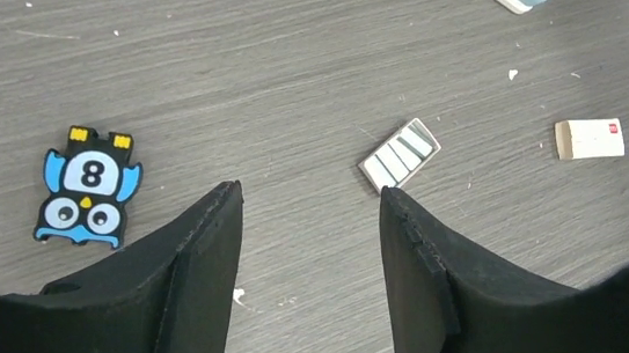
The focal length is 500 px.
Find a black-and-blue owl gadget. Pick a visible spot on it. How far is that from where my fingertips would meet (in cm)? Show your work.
Where the fingertips would meet: pixel (308, 193), depth ≈ 14.9 cm
Black-and-blue owl gadget: pixel (94, 178), depth ≈ 29.4 cm
Ahead = object depth - fingertip depth = 29.4 - 14.9 = 14.5 cm
Right of the fingertips ≈ -12.9 cm
Down from the fingertips ≈ 0.9 cm
Distance = sqrt(ahead^2 + right^2 + down^2) = sqrt(14.5^2 + (-12.9)^2 + 0.9^2) = 19.4 cm
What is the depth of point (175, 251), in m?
0.090
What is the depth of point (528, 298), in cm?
6.4
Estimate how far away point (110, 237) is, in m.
0.291
